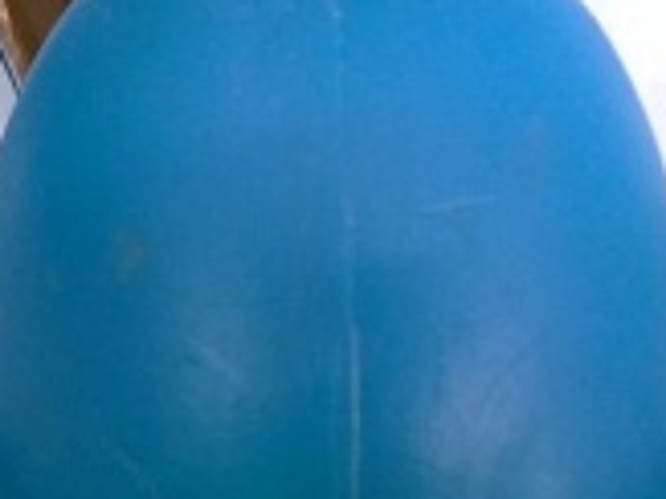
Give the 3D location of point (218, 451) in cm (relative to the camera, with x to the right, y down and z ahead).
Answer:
(-0.8, 1.4, 6.1)

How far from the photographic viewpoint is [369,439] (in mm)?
62

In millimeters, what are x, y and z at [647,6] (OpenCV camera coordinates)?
(126, -99, 390)

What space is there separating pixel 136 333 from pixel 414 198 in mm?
23

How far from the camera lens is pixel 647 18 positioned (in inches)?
15.44

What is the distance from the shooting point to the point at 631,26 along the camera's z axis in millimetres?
393

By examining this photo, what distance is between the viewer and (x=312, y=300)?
6.4cm

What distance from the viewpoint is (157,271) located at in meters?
0.06

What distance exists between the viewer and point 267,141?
66 millimetres

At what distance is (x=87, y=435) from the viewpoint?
0.06 meters

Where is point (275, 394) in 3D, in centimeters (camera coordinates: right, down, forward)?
(-0.4, 1.0, 6.2)

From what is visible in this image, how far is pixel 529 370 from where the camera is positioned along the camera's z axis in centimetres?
6.6

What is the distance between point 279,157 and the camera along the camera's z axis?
6.6 cm
